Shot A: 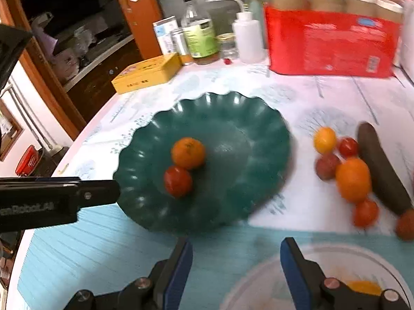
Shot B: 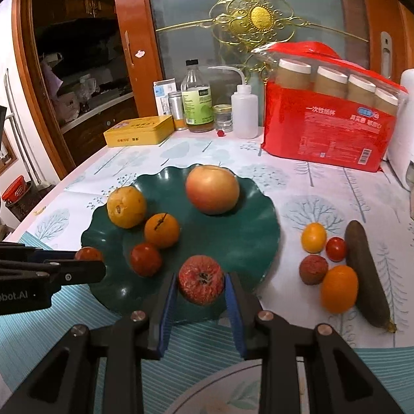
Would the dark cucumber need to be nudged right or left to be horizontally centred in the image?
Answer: Left.
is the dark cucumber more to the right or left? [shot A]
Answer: Right.
